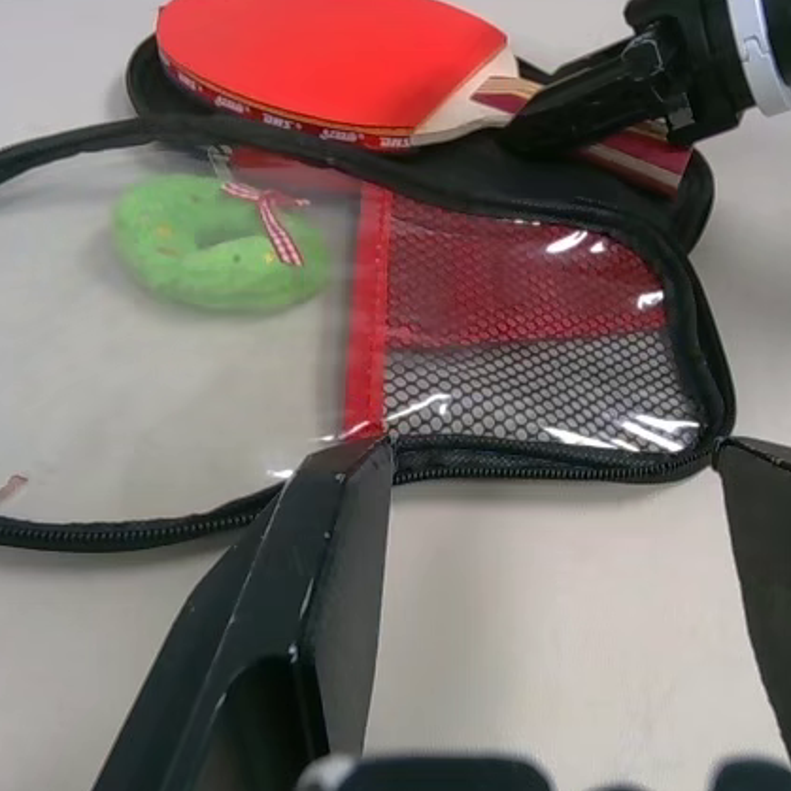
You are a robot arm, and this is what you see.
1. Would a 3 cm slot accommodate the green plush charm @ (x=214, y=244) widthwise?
no
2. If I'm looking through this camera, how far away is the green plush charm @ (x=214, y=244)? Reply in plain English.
The camera is 24.8 cm from the green plush charm @ (x=214, y=244).
